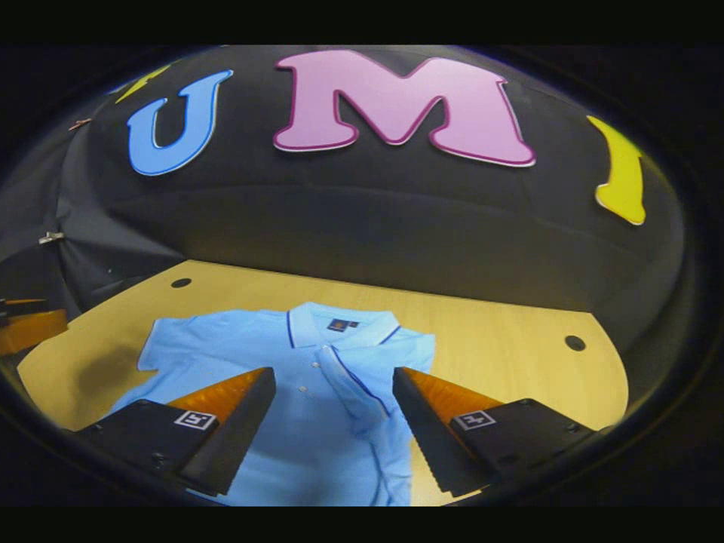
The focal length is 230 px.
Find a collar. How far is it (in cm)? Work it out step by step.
Position in the image: (381, 326)
Edge pixels: (287, 325), (399, 326)
Apparent size = √((399 - 287)² + (326 - 325)²) = 112 px
Physical size ≈ 17.8 cm
Depth = focal length · physical size / apparent size = 230 · 17.8 / 112 = 36.6 cm
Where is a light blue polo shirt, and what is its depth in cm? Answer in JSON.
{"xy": [327, 457], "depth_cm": 16.3}
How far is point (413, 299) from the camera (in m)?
0.430
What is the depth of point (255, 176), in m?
0.332
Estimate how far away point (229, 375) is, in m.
0.256
